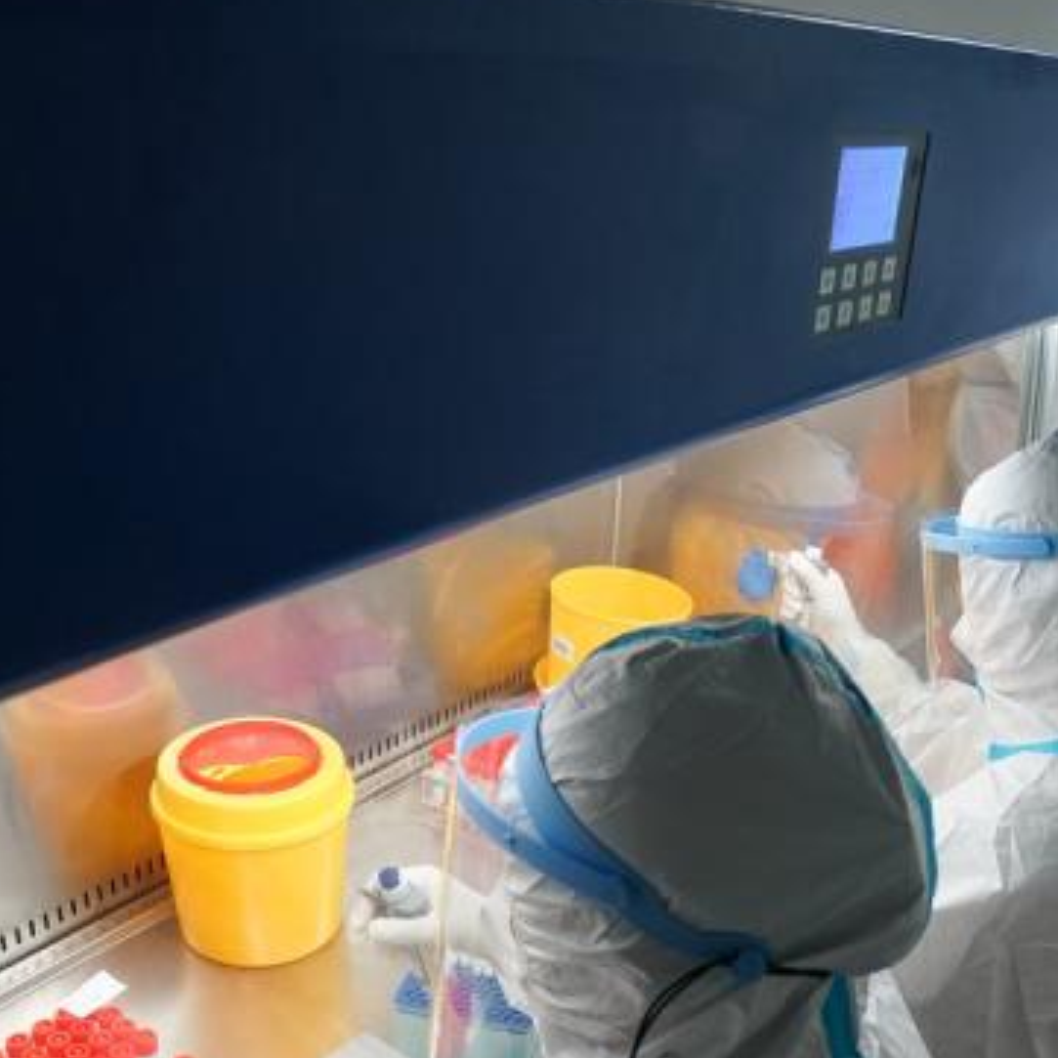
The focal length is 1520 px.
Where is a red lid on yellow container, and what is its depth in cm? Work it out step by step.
Pixel: (253, 783)
Edge pixels: (150, 786), (353, 778)
Size in pixels = √((353 − 150)² + (786 − 778)²) = 203 px
Real size ≈ 18.0 cm
Distance from the camera = focal length × real size ÷ size in pixels = 1520 × 18.0 ÷ 203 = 134.8 cm
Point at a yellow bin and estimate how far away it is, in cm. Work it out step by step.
Pixel: (253, 836)
Edge pixels: (247, 719), (262, 965)
Size in pixels = √((262 − 247)² + (965 − 719)²) = 246 px
Real size ≈ 21.9 cm
Distance from the camera = focal length × real size ÷ size in pixels = 1520 × 21.9 ÷ 246 = 135.3 cm
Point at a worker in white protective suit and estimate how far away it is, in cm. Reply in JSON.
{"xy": [1041, 810], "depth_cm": 158.3}
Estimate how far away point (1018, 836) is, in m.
1.572
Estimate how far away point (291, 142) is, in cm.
65.4
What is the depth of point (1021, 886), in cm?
155.5
